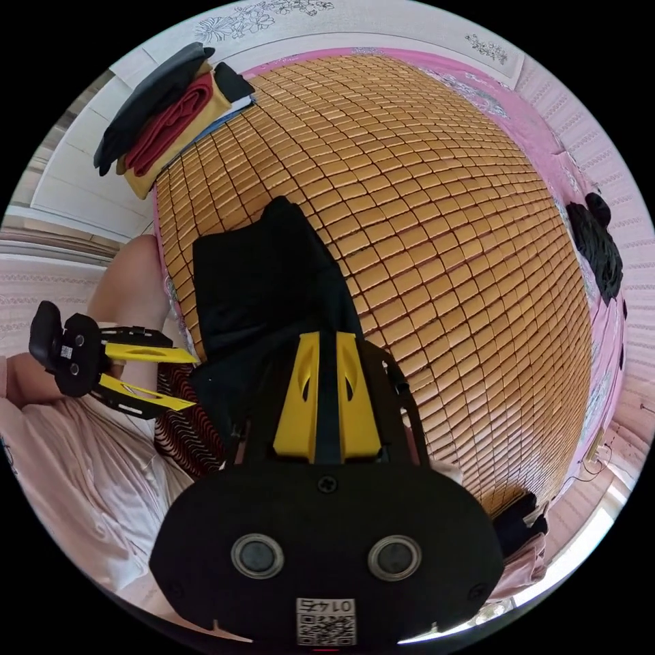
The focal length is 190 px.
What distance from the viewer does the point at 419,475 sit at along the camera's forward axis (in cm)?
4.4

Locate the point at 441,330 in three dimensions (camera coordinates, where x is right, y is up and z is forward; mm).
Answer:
(152, 5, 230)

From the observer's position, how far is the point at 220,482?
0.04 meters

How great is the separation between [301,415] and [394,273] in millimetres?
214

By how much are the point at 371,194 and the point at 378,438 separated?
0.28 meters

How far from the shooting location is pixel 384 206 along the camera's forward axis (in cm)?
22.2

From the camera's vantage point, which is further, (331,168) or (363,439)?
(331,168)

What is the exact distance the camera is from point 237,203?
23.1 cm

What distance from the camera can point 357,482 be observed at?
0.145 feet

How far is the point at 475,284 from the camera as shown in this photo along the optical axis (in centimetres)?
22.2

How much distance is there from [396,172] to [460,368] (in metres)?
0.30

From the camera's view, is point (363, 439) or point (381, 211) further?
point (381, 211)

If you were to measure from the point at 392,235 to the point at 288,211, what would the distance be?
0.14 m

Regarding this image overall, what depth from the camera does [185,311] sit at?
0.810 ft

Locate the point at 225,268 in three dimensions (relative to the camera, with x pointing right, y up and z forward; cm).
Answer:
(-13.3, 8.4, 21.7)

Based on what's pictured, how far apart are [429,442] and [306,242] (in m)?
0.34

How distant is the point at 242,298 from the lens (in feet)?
0.73

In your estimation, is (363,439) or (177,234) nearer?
(363,439)

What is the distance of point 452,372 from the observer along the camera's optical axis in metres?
0.24

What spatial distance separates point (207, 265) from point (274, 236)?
0.325ft

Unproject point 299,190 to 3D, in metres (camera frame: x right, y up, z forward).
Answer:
(-0.041, 0.202, 0.224)
